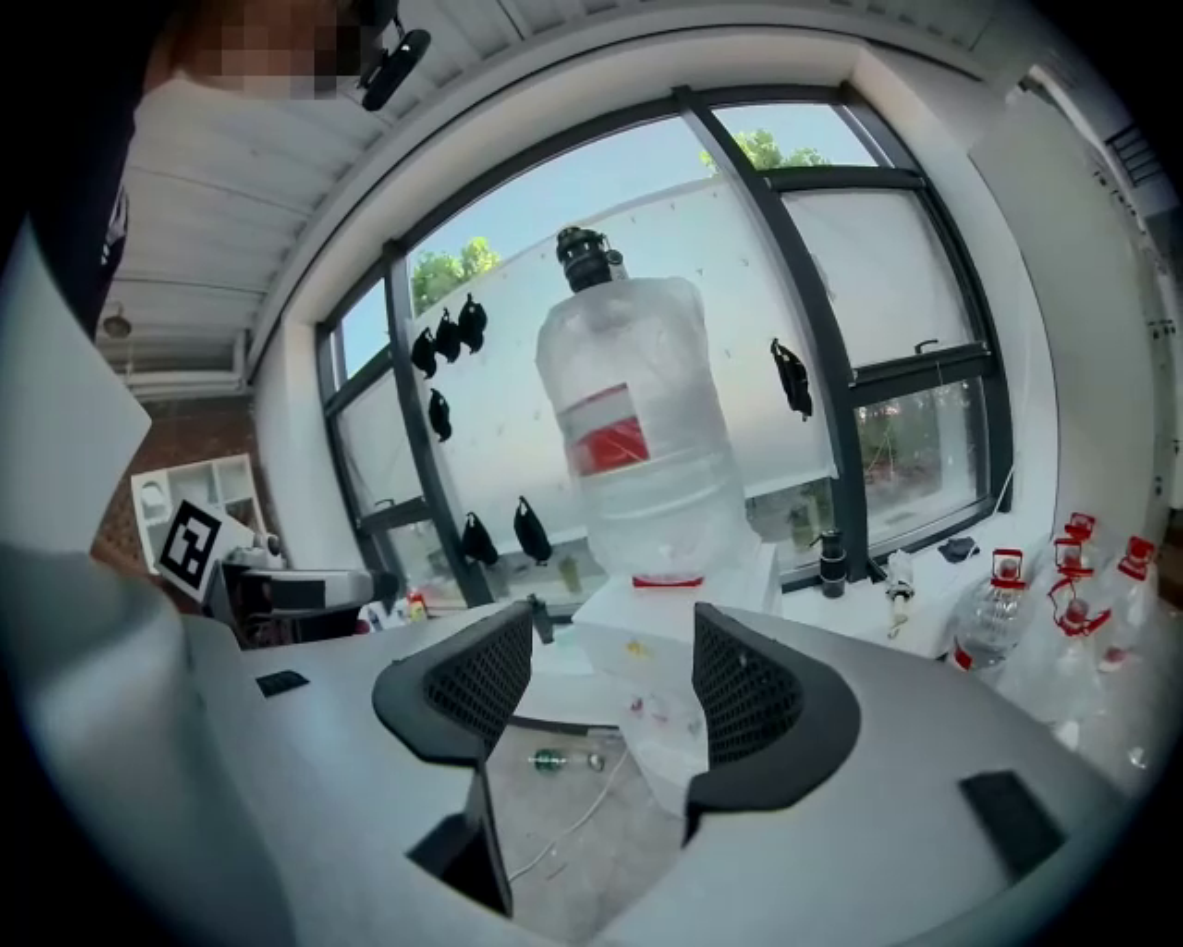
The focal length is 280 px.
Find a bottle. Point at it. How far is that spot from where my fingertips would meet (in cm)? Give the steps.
Where the fingertips would meet: at (587, 605), depth: about 10.7 cm
Bottle: at (621, 350), depth: about 33.2 cm
Forward = object depth - fingertip depth = 33.2 - 10.7 = 22.5 cm
Right of the fingertips: about 2.8 cm
Down from the fingertips: about -20.7 cm
Straight-line distance = sqrt(forward^2 + right^2 + down^2) = sqrt(22.5^2 + 2.8^2 + (-20.7)^2) = 30.7 cm
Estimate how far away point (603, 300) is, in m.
0.333
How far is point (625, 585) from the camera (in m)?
0.453
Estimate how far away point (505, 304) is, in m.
1.043
